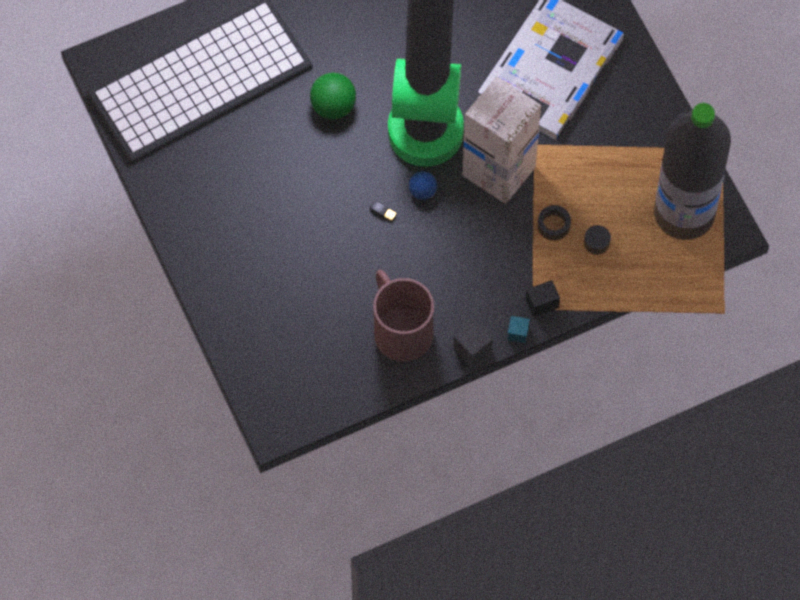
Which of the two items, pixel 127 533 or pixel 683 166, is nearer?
pixel 683 166

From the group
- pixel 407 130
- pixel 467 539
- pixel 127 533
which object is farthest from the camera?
pixel 127 533

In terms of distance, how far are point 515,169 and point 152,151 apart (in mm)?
526

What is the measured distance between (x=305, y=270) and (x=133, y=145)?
0.311 m

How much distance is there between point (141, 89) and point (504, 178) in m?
0.550

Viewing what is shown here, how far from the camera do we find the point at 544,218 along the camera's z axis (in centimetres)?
448.8

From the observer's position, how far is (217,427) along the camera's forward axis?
5.173 m

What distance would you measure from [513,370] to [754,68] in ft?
2.301

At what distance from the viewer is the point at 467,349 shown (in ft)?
14.346

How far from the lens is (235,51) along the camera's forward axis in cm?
458.3

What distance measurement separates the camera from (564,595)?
165.60 inches

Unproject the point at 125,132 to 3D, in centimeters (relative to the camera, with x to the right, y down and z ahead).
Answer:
(-39.3, -24.0, 453.1)

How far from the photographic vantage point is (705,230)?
4.474 metres

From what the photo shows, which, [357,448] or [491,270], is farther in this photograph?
[357,448]

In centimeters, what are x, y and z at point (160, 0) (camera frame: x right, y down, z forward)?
(-41.6, -52.0, 549.0)

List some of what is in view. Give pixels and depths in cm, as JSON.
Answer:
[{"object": "book", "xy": [556, 60], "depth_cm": 457.3}, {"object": "block", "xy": [542, 298], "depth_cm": 440.5}]

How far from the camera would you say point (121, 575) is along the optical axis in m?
5.071

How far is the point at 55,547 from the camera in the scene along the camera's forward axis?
16.700ft
